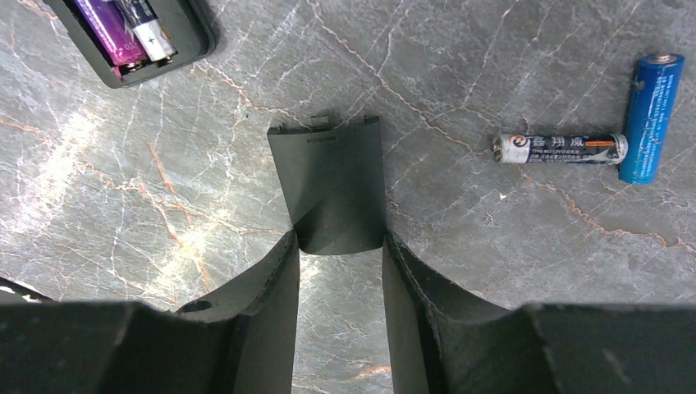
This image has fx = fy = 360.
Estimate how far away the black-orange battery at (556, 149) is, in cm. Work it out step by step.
True size ≈ 4.3 cm
Edges: (492, 149), (627, 149)
Size in the image = 627 - 492 = 135 px
Distance from the camera = focal length × true size / size in the image = 360 × 4.3 / 135 = 11.5 cm
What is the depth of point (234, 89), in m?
0.12
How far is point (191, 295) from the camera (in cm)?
17.6
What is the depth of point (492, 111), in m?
0.12
